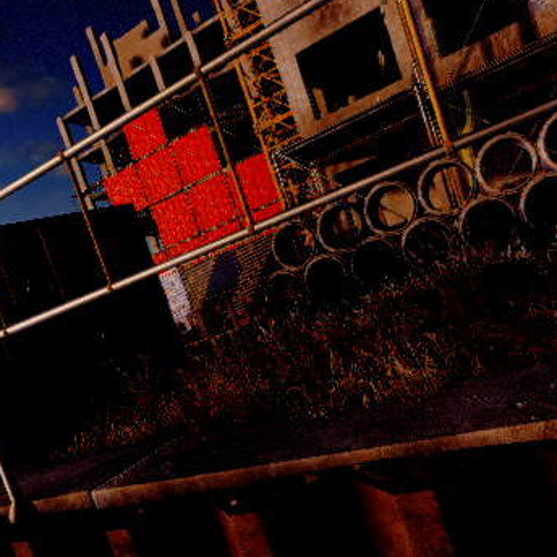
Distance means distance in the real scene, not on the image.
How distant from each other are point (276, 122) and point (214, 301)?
55.2 ft

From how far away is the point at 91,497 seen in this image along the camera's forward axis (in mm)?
2179

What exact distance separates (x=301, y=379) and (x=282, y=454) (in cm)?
118

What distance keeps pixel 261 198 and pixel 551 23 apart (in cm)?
2922

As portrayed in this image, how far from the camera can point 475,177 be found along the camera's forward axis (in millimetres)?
11521

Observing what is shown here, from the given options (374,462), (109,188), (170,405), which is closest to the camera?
(374,462)

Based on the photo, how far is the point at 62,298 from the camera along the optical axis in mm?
3939

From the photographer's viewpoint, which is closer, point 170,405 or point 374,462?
point 374,462

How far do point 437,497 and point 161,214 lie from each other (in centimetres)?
4714

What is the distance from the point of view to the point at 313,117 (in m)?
17.6

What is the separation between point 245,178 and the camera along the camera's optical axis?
43.1 metres

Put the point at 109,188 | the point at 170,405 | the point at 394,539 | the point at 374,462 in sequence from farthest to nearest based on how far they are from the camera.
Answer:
the point at 109,188 > the point at 170,405 > the point at 374,462 > the point at 394,539

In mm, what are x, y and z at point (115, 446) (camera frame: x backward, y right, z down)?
(-3252, -1062, 1102)

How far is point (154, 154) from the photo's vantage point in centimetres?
4630

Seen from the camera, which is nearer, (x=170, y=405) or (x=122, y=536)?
(x=122, y=536)

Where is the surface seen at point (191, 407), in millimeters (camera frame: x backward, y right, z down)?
(-3788, -653, 981)

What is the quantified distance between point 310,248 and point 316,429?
691 inches

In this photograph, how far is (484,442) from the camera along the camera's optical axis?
1.42m

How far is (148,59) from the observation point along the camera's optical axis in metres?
52.7

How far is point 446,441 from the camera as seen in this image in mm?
1463

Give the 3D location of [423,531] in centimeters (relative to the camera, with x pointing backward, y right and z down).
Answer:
(-120, 35, 62)

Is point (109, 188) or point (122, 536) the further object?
point (109, 188)

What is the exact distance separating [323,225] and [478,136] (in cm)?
1182
